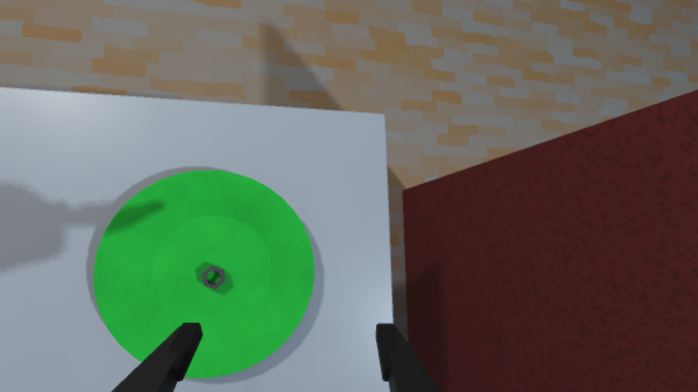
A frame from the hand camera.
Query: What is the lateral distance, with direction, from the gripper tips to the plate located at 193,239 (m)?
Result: That's 0.112 m to the left.
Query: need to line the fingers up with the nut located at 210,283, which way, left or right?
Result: Easy: left.
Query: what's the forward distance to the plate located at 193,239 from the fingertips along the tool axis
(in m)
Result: Close to 0.167 m.
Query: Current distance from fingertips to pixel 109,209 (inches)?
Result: Close to 9.8 in.
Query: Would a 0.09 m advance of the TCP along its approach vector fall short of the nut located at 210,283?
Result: yes
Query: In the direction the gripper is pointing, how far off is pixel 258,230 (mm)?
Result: About 183 mm, forward only.
